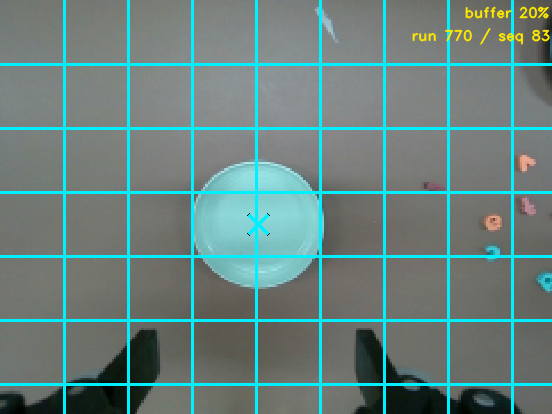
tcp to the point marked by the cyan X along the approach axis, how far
354 mm.
